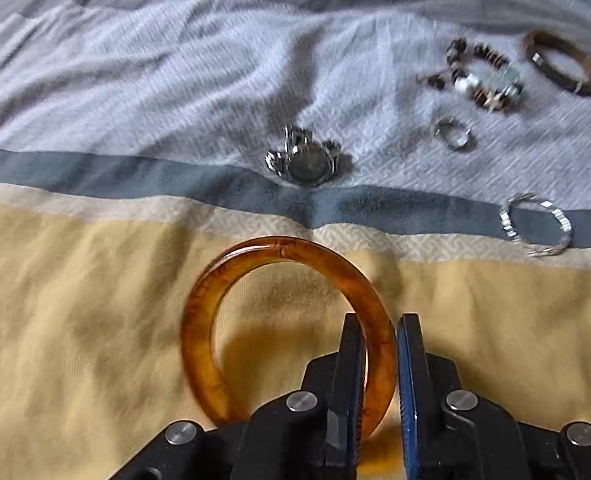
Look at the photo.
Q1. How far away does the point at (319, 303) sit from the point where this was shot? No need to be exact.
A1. 15 cm

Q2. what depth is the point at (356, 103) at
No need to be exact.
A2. 21 cm

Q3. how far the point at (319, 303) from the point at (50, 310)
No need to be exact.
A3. 12 cm

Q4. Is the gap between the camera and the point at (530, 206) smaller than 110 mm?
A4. No

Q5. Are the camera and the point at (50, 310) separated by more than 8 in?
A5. No

